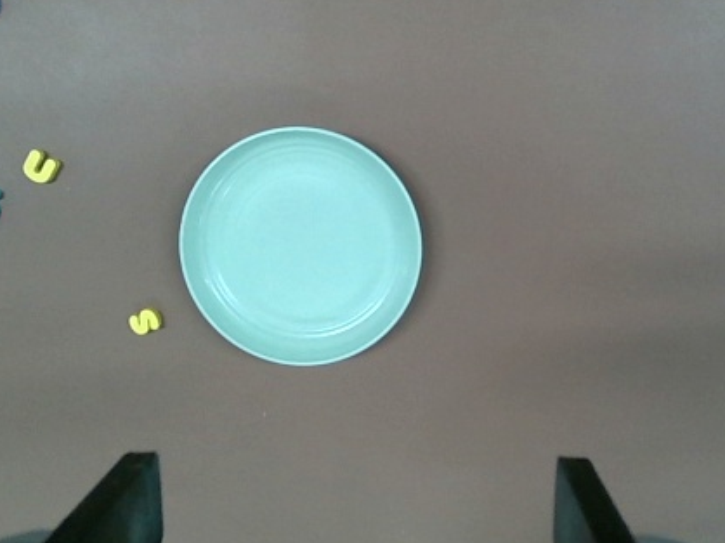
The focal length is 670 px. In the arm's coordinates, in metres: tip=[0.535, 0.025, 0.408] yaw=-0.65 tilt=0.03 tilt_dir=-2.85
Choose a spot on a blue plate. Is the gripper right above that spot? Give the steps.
Blue plate: at (302, 243)
Where the gripper would land: (398, 234)
Offset right in the picture ≈ -0.081 m
Offset up in the picture ≈ -0.009 m
Picture right, in the arm's axes = (cos(yaw), sin(yaw)) = (cos(-0.65), sin(-0.65)) = (0.796, -0.605)
Picture up, in the arm's axes = (-sin(yaw), cos(yaw)) = (0.605, 0.796)
Move = offset right × picture right + offset up × picture up = -0.081 × (0.796, -0.605) + (-0.009) × (0.605, 0.796) = (-0.070, 0.042) m
Target = tip + move = (0.535, 0.025) + (-0.070, 0.042) = (0.465, 0.067) m
Distance to move = √((-0.070)² + 0.042²) = 0.082 m
Lined up (within 0.02 m)? 0.082 ≥ 0.02, so no
